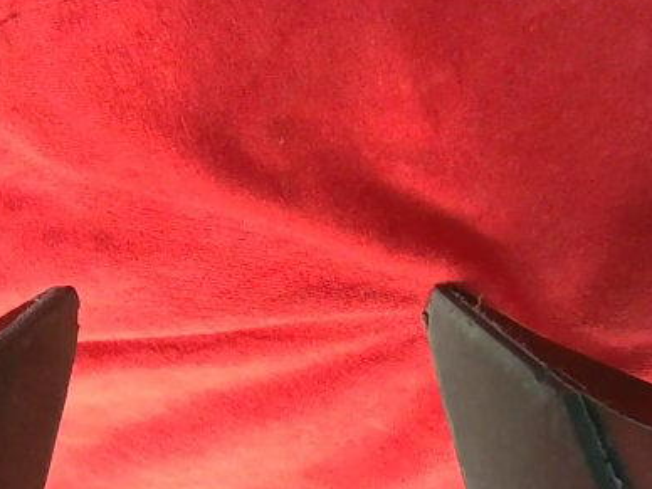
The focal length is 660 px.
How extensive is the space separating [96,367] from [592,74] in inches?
6.37

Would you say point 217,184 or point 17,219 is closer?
point 217,184

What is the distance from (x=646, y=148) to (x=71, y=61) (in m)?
0.109

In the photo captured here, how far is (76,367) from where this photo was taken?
205 millimetres

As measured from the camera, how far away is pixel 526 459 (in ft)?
0.327

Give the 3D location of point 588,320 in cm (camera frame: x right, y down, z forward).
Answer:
(5.4, 1.5, 14.2)

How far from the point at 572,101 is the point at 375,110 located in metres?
0.034

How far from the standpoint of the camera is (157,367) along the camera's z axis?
19.5cm

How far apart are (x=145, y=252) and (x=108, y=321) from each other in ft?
0.103

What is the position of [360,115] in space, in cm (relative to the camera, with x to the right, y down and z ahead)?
(0.6, -2.5, 12.5)

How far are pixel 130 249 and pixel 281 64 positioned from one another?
66mm

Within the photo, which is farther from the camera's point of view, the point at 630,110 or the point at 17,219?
the point at 17,219

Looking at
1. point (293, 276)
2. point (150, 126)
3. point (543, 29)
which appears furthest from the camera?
point (293, 276)

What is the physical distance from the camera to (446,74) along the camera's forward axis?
11.6cm

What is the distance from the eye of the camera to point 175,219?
0.153 m

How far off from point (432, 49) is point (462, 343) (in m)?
0.054

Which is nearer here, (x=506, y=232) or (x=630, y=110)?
(x=630, y=110)

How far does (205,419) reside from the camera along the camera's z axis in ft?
0.682

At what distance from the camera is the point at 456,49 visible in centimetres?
11.4

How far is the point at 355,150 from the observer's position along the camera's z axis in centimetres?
13.0

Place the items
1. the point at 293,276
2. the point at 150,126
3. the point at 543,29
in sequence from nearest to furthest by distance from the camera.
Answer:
the point at 543,29
the point at 150,126
the point at 293,276

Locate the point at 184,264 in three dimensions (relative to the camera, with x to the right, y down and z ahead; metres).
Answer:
(-0.035, 0.005, 0.159)

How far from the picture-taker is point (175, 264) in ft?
0.524
